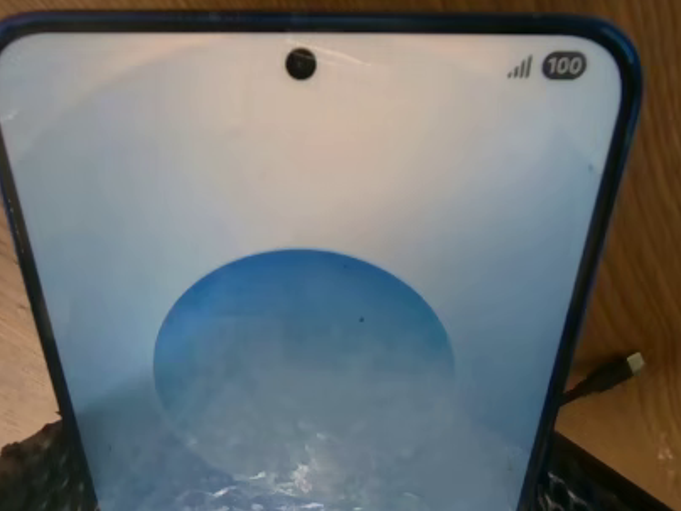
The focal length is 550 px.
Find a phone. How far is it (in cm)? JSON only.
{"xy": [307, 188], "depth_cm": 6.5}
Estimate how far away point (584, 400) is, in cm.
27.0
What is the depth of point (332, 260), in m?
0.069
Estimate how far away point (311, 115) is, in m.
0.061
